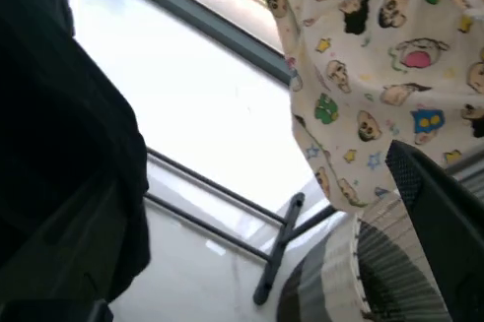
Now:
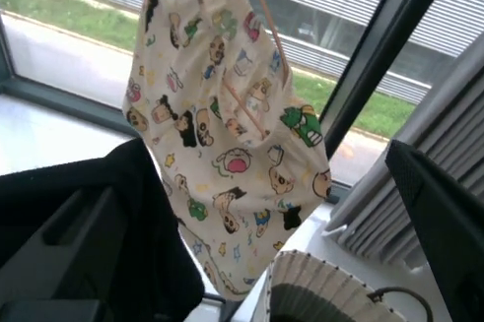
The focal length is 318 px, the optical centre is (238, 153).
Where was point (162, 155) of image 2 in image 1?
[313, 39]
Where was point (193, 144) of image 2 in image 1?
[358, 31]
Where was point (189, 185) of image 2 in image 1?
[349, 72]
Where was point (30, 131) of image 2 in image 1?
[129, 15]
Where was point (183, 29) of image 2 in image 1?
out of view
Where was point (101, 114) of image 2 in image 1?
[200, 12]
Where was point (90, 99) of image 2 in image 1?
out of view
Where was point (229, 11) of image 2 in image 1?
out of view
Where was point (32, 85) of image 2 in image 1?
out of view
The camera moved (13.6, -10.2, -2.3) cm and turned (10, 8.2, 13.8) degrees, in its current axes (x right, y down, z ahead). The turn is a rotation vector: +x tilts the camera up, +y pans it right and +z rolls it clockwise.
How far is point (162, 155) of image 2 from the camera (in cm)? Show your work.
Match in image 1: (313, 39)
Lens distortion: small
With the camera's turn undone = (313, 39) rotated by (-10, -8.2, -13.8) degrees = (243, 91)
Shift in x = 243 − 162 = 81 px
Pixels from centre = 243 − 238 = 5 px
Depth = (focal length × move right − pixels from centre × move ahead) / shift = (318 × 13.6 − 5 × (-2.3)) / 81 = (4324.8 − (-11.5)) / 81 = 4336.3 / 81 = 53.5 cm
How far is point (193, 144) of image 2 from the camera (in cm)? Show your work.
Match in image 1: (358, 31)
Lens distortion: small
With the camera's turn undone = (358, 31) rotated by (-10, -8.2, -13.8) degrees = (281, 77)
Shift in x = 281 − 193 = 88 px
Pixels from centre = 281 − 238 = 43 px
Depth = (focal length × move right − pixels from centre × move ahead) / shift = (318 × 13.6 − 43 × (-2.3)) / 88 = (4324.8 − (-98.9)) / 88 = 4423.7 / 88 = 50.3 cm
